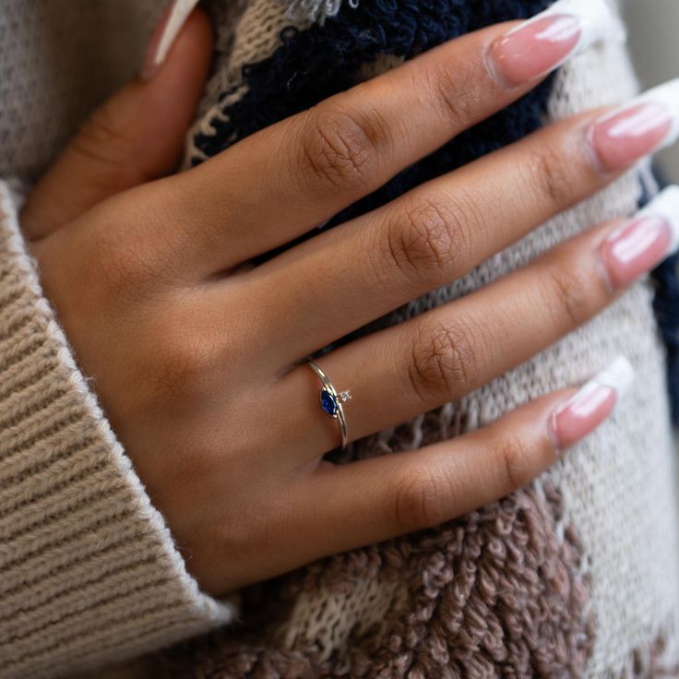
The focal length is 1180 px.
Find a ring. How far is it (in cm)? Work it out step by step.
Pixel: (332, 400)
Endpoints: (309, 358), (346, 446)
Size in the image = √((346 − 309)² + (446 − 358)²) = 95 px
Physical size ≈ 1.8 cm
Depth = focal length × physical size ÷ size in the image = 1180 × 1.8 ÷ 95 = 22.4 cm
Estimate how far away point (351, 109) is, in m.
0.220
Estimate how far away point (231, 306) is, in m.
0.227
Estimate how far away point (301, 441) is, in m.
0.228
